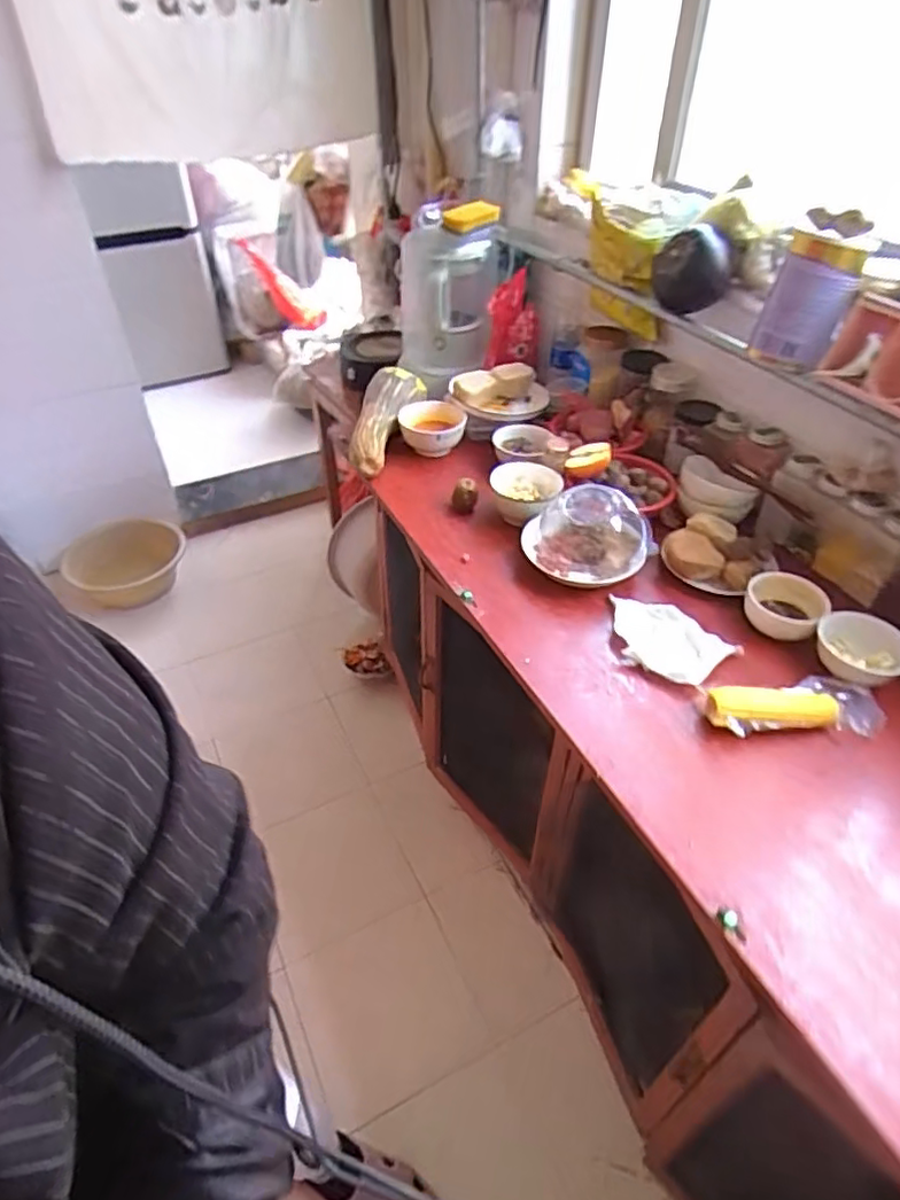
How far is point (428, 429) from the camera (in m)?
1.300
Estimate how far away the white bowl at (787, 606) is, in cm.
97.8
